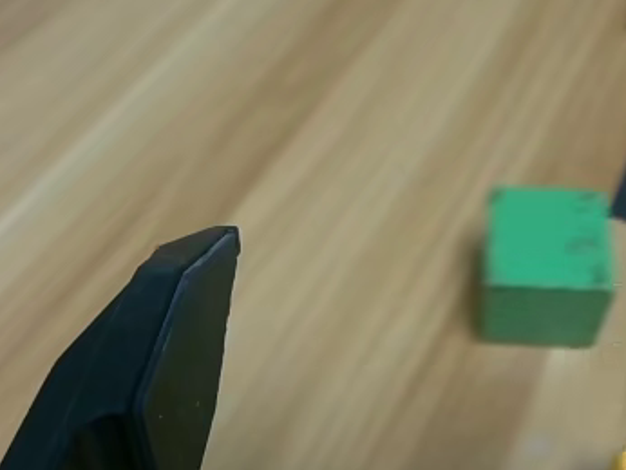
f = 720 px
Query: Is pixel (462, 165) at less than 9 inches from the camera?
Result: No.
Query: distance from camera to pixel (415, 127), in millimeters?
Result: 319 millimeters or so.
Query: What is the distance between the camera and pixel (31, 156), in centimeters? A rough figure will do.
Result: Maybe 35 centimeters.
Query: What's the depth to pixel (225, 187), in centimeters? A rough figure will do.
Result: 31 centimeters.
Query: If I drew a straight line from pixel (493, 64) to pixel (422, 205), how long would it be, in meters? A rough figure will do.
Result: I get 0.09 meters.
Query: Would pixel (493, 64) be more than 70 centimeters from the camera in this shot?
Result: No.
